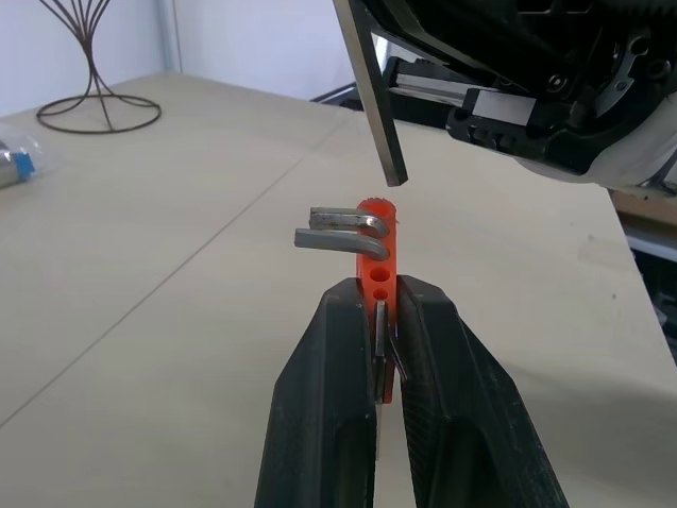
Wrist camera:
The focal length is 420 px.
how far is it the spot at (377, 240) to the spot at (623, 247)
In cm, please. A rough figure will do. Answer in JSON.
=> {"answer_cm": 43}
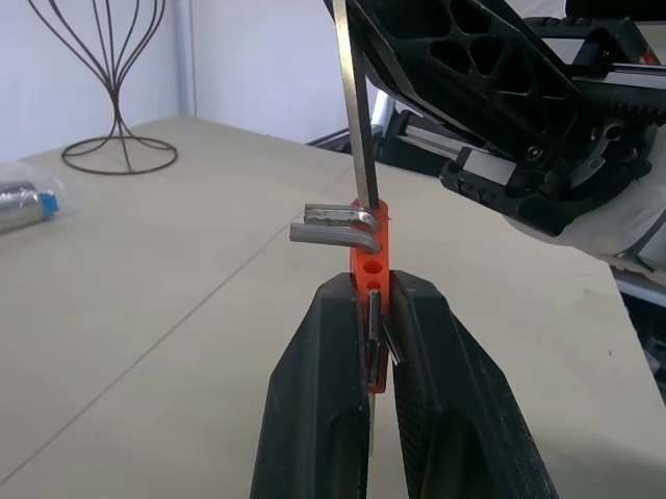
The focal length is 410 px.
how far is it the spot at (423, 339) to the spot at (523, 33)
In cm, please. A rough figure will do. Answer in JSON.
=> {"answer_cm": 7}
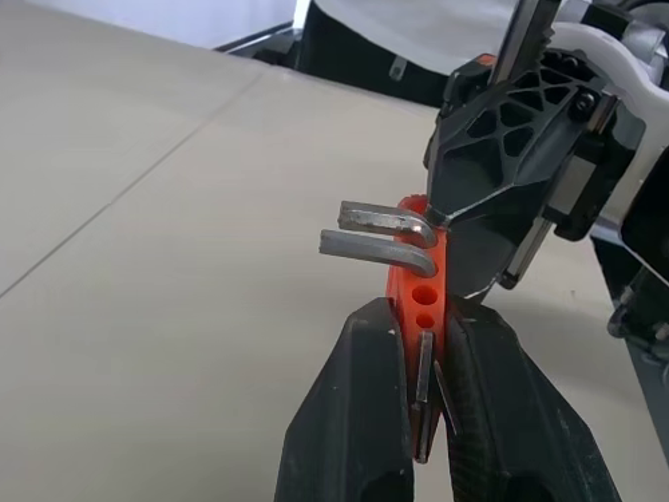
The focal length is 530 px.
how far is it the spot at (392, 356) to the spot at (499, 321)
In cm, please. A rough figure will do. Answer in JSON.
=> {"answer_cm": 2}
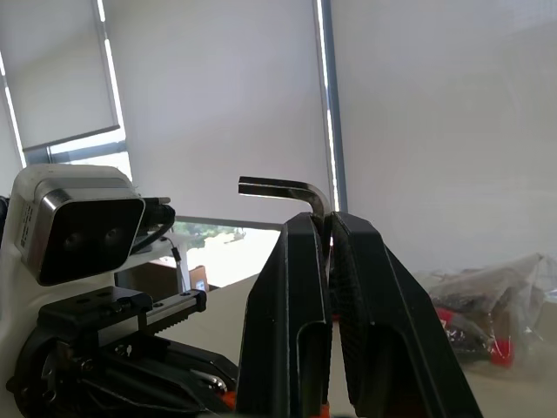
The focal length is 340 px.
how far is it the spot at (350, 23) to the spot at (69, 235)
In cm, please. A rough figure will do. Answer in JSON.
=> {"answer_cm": 93}
